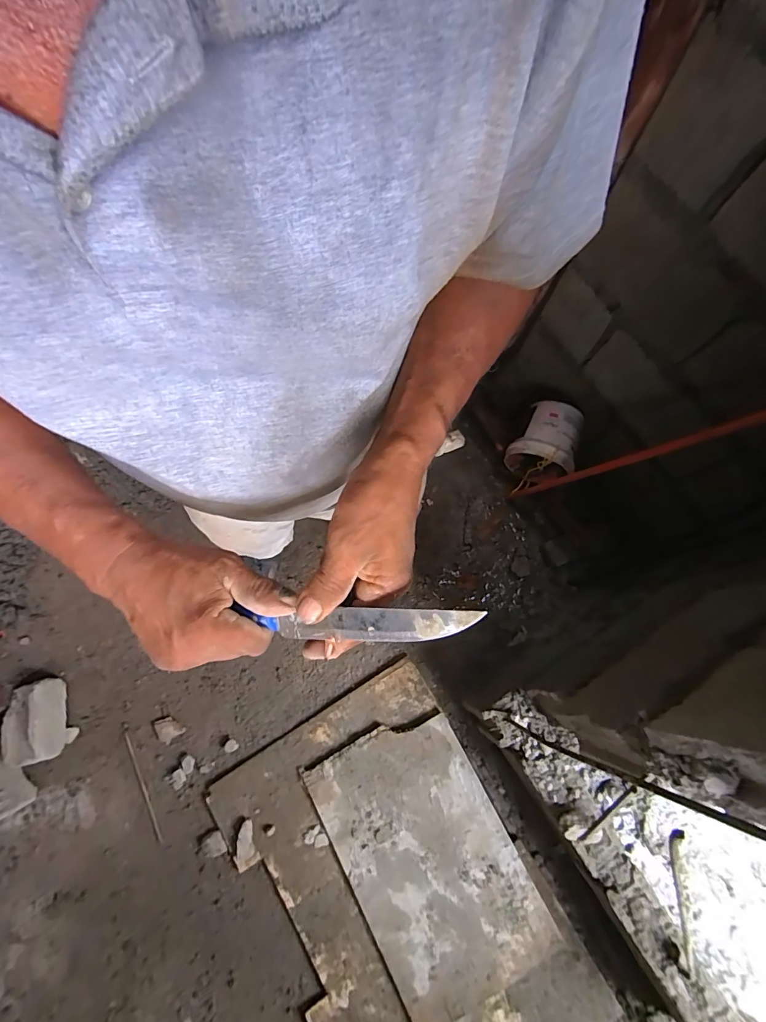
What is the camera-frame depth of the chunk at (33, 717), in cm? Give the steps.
Opposite edges: (33, 681), (33, 764)
Physical size across the view ~ 21.3 cm
Size in pixels = 764 - 681 = 83 px
Focal length ~ 430 px
Depth = focal length * physical size / size in pixels = 430 * 21.3 / 83 = 110.3 cm
